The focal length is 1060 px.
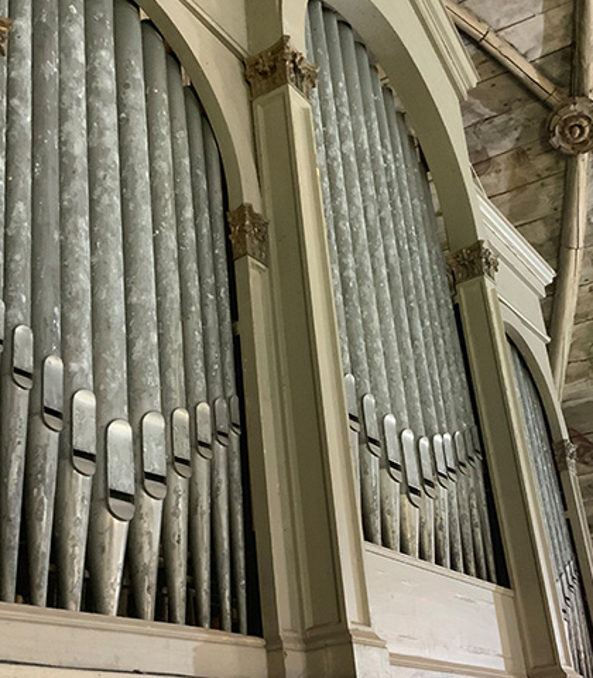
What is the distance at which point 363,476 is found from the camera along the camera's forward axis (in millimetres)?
3689

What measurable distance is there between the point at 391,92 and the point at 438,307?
4.26 feet

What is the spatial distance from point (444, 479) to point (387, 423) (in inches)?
22.5

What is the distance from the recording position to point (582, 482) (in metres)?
10.0

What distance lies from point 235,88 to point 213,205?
1.74 feet

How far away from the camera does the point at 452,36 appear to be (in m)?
5.97

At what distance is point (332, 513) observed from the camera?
3187 millimetres

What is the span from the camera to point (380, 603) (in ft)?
11.6

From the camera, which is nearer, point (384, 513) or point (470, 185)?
point (384, 513)

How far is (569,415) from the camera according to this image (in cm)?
1002

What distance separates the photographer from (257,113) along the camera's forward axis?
385cm

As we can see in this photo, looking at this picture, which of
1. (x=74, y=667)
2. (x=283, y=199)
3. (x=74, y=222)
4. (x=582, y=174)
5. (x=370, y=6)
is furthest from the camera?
(x=582, y=174)

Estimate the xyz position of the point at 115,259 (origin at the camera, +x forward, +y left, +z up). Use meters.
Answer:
(2.94, 0.51, 0.22)

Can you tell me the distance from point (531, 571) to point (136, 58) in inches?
111

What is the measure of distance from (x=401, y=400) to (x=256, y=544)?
4.00ft

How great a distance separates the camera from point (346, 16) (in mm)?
5145

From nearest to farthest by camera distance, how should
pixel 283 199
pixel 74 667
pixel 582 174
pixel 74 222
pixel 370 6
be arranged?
pixel 74 667
pixel 74 222
pixel 283 199
pixel 370 6
pixel 582 174

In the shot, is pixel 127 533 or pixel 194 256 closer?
pixel 127 533

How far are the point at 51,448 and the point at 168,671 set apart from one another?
24.4 inches

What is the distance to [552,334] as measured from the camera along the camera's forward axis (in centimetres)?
969

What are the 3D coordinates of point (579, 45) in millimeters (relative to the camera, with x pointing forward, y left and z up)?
(8436, -2270, 2349)

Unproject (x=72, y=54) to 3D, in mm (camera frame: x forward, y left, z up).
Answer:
(3113, 670, 852)
